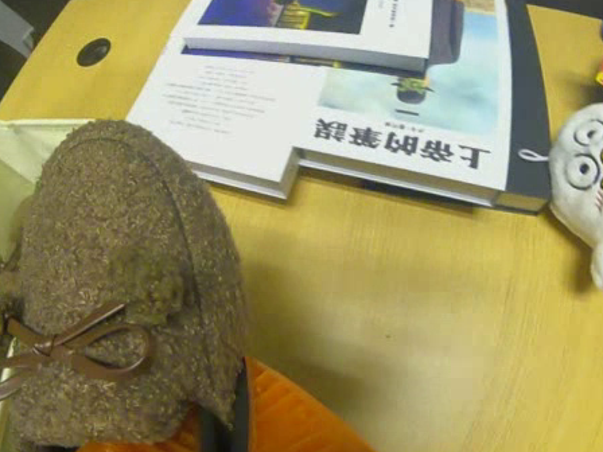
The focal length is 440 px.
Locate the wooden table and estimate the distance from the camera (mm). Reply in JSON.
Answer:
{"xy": [458, 349], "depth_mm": 326}

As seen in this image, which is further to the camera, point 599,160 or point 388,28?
point 388,28

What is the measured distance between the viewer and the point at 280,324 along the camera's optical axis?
35.4 cm

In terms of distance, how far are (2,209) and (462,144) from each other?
428 millimetres

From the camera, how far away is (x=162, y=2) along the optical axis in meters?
0.55

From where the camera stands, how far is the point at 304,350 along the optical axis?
343 mm

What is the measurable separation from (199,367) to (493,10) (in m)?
0.43

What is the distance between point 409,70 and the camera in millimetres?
336

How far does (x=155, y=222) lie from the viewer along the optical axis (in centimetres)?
11.4

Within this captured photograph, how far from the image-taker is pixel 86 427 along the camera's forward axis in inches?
3.55

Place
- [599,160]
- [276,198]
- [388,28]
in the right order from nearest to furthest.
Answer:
[599,160] < [388,28] < [276,198]

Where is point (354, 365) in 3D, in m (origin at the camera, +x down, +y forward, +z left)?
(0.126, 0.333, -0.045)

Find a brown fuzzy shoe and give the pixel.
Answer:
[128,280]

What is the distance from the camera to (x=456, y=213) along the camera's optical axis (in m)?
0.37

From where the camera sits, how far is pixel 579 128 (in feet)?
0.97

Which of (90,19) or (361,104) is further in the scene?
(90,19)

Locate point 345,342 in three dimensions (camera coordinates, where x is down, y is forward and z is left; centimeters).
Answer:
(10.6, 34.2, -3.7)

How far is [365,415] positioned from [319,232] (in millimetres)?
180

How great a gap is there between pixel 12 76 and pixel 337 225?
0.93m
